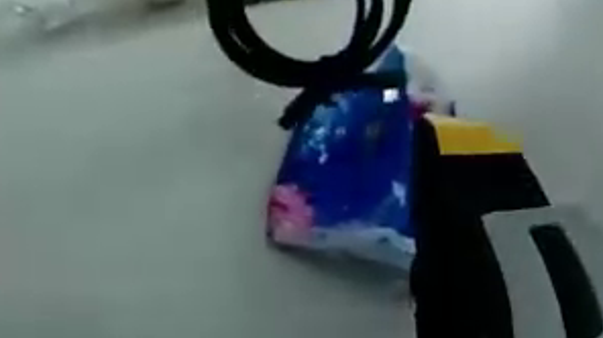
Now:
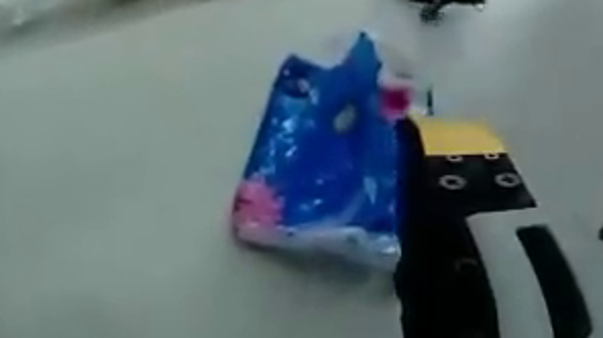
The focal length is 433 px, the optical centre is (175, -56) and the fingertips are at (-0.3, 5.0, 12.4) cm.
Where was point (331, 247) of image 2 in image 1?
[361, 248]
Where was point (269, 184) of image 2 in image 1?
[302, 188]
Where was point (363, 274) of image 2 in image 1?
[391, 274]
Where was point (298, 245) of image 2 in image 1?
[329, 246]
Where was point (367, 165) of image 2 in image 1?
[396, 171]
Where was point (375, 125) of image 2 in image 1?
[404, 134]
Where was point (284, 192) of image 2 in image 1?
[315, 196]
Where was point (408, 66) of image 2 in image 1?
[435, 80]
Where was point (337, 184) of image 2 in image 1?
[366, 188]
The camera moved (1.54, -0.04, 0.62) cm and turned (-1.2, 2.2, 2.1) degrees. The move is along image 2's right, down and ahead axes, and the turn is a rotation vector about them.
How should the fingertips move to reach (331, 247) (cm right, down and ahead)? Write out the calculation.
Same point in image 1: (361, 248)
Lens distortion: too large to triangulate
Estimated depth ≈ 15.0 cm
Right of the camera ≈ 7.0 cm
Down from the camera ≈ 13.6 cm
From the fingertips = (right, down, depth) - fingertips = (7.0, 13.6, 15.0) - (-0.3, 5.0, 12.4) = (7.3, 8.6, 2.6) cm
Between the fingers? no
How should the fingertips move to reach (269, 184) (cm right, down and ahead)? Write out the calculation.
Same point in image 1: (302, 188)
Lens distortion: too large to triangulate
Estimated depth ≈ 19.1 cm
Right of the camera ≈ 4.7 cm
Down from the camera ≈ 12.1 cm
From the fingertips = (right, down, depth) - fingertips = (4.7, 12.1, 19.1) - (-0.3, 5.0, 12.4) = (5.0, 7.1, 6.7) cm
Between the fingers? no
